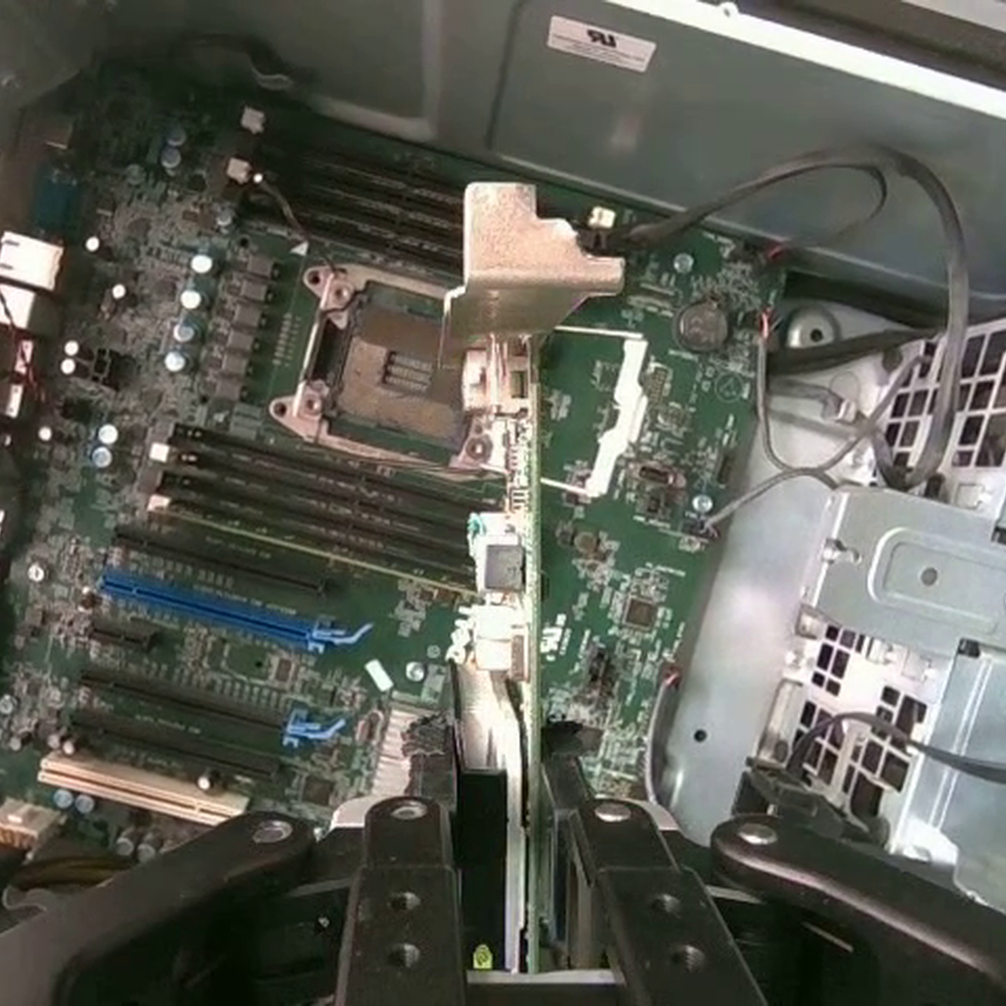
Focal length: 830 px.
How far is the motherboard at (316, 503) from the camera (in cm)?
34.8
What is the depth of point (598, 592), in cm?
35.2
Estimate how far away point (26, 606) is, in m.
0.347
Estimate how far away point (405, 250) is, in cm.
34.0
